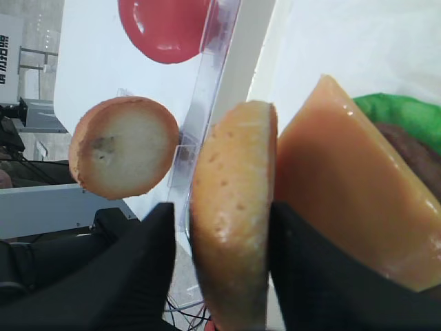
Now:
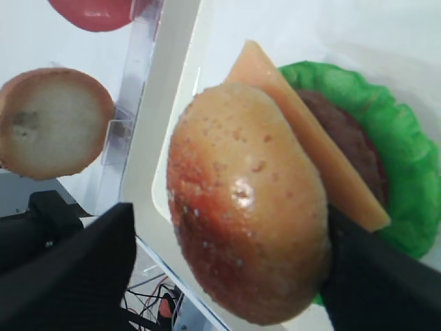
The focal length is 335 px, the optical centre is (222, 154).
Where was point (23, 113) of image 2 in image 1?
[102, 138]
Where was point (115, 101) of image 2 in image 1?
[180, 126]
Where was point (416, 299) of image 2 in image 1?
on the gripper
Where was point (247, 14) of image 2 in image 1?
[315, 44]
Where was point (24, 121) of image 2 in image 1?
[102, 145]
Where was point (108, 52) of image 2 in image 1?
[175, 81]
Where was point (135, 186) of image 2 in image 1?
hidden
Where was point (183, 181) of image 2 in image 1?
moved
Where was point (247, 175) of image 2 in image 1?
moved
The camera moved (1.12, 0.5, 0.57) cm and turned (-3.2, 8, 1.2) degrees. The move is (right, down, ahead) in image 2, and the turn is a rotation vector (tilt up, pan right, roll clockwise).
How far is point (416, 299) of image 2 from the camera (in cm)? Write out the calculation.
Same point in image 1: it moves with the camera, so can't triangulate
Estimated depth: about 6.2 cm
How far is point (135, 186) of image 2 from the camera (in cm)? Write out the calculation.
Same point in image 1: hidden, so can't triangulate
Estimated depth: about 27.4 cm
